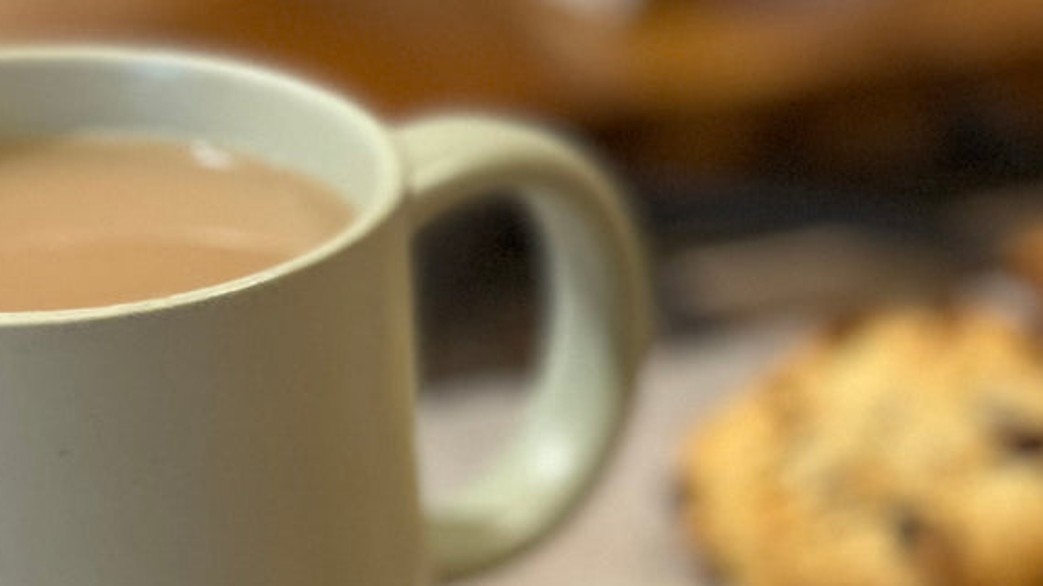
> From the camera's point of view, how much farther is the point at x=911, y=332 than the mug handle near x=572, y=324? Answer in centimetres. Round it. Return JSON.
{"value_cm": 9}
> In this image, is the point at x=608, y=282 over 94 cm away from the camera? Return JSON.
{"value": false}
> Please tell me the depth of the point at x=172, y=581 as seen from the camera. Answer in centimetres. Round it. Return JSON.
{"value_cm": 41}
